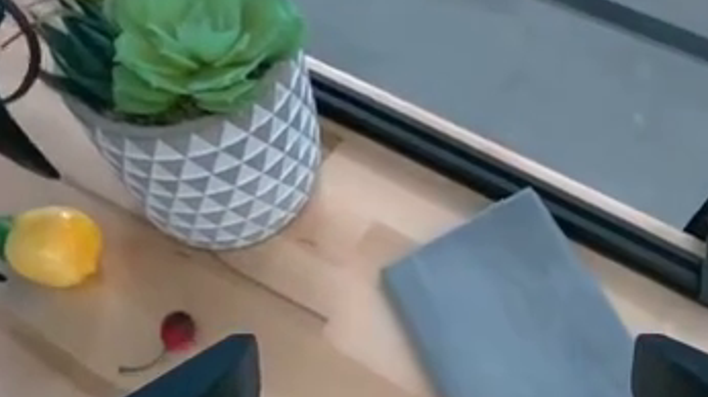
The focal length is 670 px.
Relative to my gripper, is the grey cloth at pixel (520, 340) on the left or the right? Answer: right
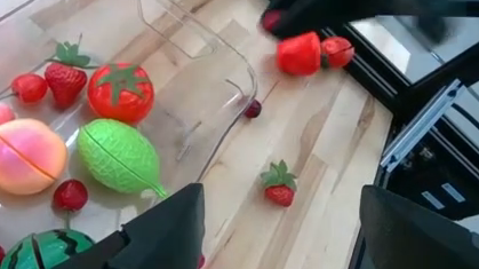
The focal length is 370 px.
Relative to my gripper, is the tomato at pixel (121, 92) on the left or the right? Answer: left
